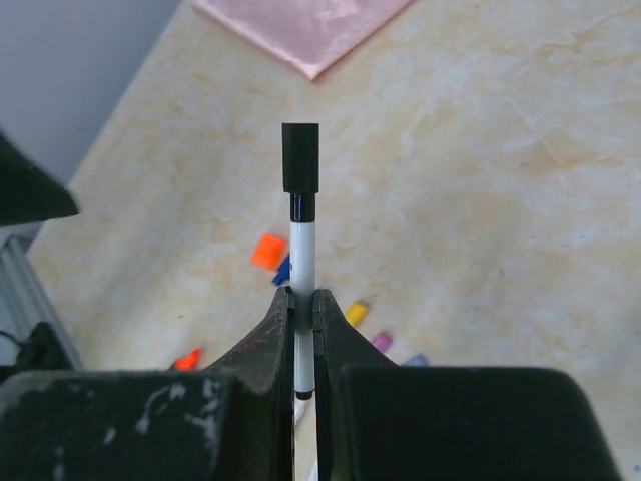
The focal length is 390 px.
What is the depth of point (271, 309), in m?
0.121
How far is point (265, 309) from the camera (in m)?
0.369
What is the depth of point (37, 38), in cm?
53.9
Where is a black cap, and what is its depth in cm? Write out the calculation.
Pixel: (298, 135)
Opposite edges: (300, 123), (300, 192)
Size in the image = 192 - 123 = 69 px
Physical size ≈ 2.2 cm
Depth = focal length × physical size / size in the image = 390 × 2.2 / 69 = 12.4 cm
